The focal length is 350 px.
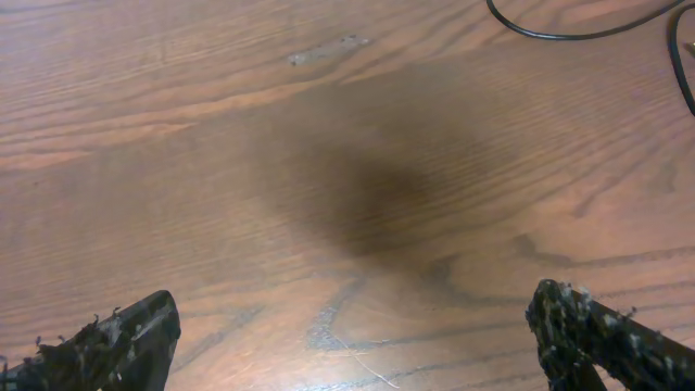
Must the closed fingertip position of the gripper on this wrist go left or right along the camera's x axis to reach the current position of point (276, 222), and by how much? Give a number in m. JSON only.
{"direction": "left", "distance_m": 0.057}

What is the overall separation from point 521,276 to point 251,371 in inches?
8.46

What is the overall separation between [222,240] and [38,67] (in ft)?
0.98

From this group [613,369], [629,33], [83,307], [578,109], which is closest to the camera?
[613,369]

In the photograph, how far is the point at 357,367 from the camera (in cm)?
25.5

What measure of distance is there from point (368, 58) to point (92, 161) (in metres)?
0.28

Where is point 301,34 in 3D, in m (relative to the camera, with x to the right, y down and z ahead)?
(-0.044, -0.165, 0.362)

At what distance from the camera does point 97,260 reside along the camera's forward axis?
29.9cm

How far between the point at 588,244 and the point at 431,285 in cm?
12.5

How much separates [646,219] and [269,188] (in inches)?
11.96

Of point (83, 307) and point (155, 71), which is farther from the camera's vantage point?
point (155, 71)

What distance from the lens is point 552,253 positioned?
27.0 cm

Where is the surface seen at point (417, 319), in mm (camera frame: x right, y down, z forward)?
(55, 94, 262)

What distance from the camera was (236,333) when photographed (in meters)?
0.27

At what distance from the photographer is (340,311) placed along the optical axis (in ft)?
0.88

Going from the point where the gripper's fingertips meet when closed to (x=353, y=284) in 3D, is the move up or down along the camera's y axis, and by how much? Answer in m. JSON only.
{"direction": "down", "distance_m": 0.035}

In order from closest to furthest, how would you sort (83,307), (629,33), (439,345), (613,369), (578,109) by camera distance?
(613,369) < (439,345) < (83,307) < (578,109) < (629,33)

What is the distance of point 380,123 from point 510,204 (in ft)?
0.43

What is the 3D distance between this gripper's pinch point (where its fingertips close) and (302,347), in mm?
188

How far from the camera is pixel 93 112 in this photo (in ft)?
1.15

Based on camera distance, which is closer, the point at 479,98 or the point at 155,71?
the point at 479,98

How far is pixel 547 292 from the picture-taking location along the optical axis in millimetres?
88

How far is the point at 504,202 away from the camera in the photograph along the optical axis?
28.6 centimetres

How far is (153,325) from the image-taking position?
0.08 metres

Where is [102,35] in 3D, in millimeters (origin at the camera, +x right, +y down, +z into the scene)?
(-267, -175, 386)

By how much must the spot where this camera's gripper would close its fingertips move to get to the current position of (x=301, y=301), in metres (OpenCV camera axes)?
(-0.033, 0.049, 0.179)

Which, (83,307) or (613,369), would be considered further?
(83,307)
